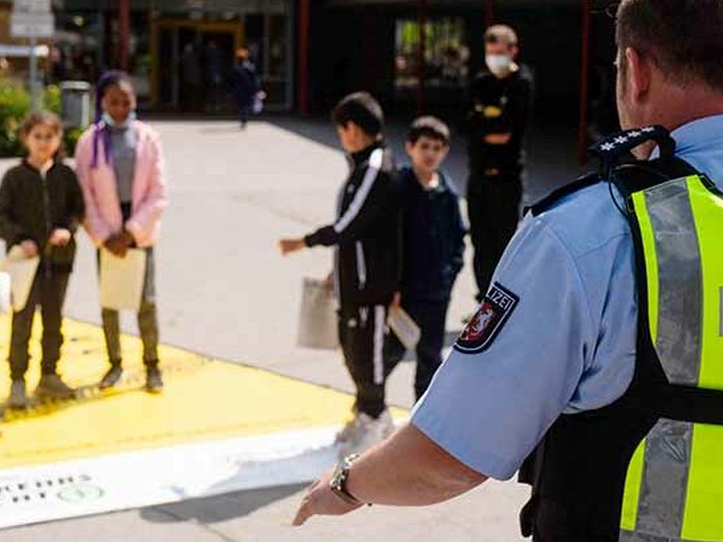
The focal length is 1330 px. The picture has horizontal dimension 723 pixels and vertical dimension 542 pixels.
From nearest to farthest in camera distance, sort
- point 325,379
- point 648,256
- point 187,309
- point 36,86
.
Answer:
point 648,256 → point 325,379 → point 187,309 → point 36,86

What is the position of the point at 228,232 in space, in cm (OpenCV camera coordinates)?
(-127, -37, 1263)

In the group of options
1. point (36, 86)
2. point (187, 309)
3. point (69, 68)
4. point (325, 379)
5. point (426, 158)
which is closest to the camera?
point (426, 158)

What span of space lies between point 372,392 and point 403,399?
0.98m

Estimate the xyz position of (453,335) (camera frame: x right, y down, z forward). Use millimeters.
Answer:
(576, 409, 8383)

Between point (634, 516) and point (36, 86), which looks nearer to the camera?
point (634, 516)

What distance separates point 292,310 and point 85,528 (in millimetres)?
4232

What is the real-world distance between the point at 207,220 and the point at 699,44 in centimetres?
1166

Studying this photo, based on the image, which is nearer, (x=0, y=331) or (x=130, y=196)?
(x=130, y=196)

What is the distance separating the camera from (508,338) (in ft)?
6.00

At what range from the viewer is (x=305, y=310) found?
6.21 meters

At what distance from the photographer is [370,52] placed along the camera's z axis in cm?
3800

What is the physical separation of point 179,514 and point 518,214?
3.78 metres

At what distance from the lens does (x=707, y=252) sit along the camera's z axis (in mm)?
1793

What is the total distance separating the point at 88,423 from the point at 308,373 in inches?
56.8

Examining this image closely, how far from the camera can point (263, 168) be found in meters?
18.7

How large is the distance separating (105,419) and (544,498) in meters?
4.74

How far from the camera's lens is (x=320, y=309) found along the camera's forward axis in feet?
20.2

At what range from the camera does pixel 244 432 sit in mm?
6237

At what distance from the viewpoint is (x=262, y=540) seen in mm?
4902

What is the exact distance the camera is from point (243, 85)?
88.9ft

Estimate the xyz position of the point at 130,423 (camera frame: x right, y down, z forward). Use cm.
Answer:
(-111, 73, 637)

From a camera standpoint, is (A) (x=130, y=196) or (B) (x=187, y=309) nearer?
(A) (x=130, y=196)
